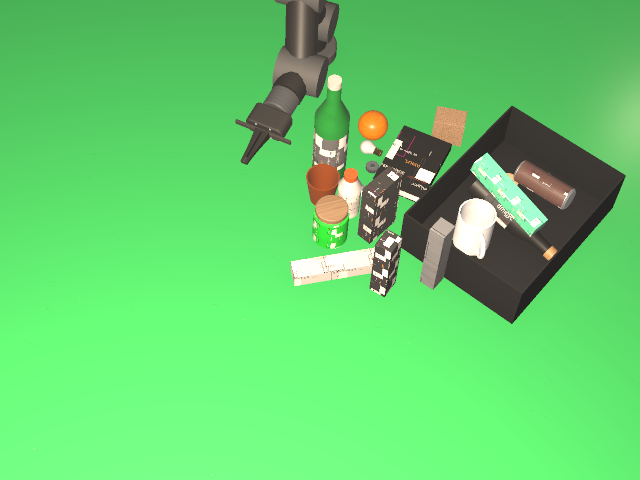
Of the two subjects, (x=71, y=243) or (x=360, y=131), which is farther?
(x=360, y=131)

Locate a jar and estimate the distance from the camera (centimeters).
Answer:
(330, 222), 248.6 centimeters

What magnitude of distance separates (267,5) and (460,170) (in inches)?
28.35

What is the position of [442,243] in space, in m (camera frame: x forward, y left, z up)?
(2.375, -0.246, -0.007)

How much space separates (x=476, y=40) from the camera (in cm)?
293.8

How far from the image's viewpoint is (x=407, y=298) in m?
2.506

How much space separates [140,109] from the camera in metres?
2.772

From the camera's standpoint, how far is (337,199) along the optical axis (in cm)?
251.3

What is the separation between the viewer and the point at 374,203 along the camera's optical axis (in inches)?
96.75

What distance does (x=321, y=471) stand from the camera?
7.474ft

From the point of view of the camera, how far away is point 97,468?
2.264m

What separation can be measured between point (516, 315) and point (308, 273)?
44.3 cm

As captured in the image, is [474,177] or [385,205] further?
[474,177]

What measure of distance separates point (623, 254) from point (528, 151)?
1.073 feet

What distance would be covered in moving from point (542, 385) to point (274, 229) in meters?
0.664

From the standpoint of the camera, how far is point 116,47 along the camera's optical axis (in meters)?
2.880

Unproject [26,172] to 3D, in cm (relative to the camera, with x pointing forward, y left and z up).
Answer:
(265.6, 65.8, 15.1)
